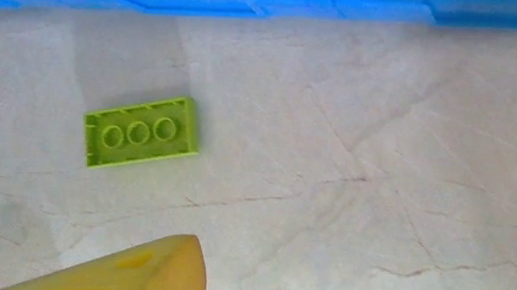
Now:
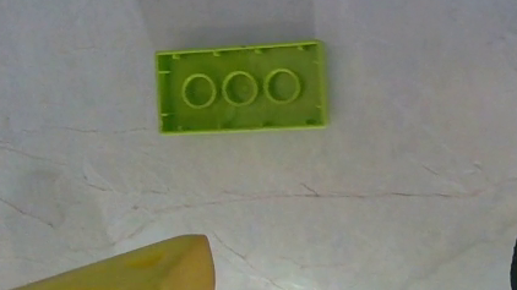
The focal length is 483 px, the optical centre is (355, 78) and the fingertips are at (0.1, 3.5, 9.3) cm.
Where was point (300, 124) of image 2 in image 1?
[175, 152]
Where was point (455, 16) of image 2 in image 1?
[278, 75]
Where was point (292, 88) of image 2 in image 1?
[171, 130]
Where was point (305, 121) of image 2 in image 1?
[178, 151]
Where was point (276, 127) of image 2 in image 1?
[161, 156]
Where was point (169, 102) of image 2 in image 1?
[94, 146]
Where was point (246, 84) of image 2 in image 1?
[143, 129]
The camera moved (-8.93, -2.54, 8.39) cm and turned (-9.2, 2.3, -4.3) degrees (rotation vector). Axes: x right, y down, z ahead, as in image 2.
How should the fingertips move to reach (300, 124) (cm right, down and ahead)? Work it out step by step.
Same point in image 1: (175, 152)
Lens distortion: small
Without the rotation = (175, 152) rotated by (9.2, -2.3, 4.3) degrees = (152, 60)
Disparity in x = 152 - 300 = -148 px
Pixels from centre = 152 - 355 = -203 px
Depth = (focal length * move right - pixels from centre * move ahead) / disparity = (483 * (-8.93) - (-203) * 8.39) / (-148) = (-4313.19 - (-1703.17)) / (-148) = -2610.02 / (-148) = 17.6 cm
Right of the camera = (x - centre x) * depth / focal length = (300 - 355) * 17.6 / 483 = -2.0 cm
Down from the camera = (y - centre y) * depth / focal length = (124 - 78) * 17.6 / 483 = 1.7 cm
From the fingertips = (right, down, depth) - fingertips = (-2.0, 1.7, 17.6) - (0.1, 3.5, 9.3) = (-2.1, -1.8, 8.3) cm
Between the fingers? no
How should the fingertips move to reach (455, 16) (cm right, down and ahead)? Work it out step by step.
Same point in image 1: (278, 75)
Lens distortion: small
Without the rotation = (278, 75) rotated by (9.2, -2.3, 4.3) degrees = (260, -10)
Disparity in x = 260 - 455 = -195 px
Pixels from centre = 260 - 355 = -95 px
Depth = (focal length * move right - pixels from centre * move ahead) / disparity = (483 * (-8.93) - (-95) * 8.39) / (-195) = (-4313.19 - (-797.05)) / (-195) = -3516.14 / (-195) = 18.0 cm
Right of the camera = (x - centre x) * depth / focal length = (455 - 355) * 18.0 / 483 = 3.7 cm
Down from the camera = (y - centre y) * depth / focal length = (16 - 78) * 18.0 / 483 = -2.3 cm
From the fingertips = (right, down, depth) - fingertips = (3.7, -2.3, 18.0) - (0.1, 3.5, 9.3) = (3.6, -5.8, 8.7) cm
Between the fingers? no
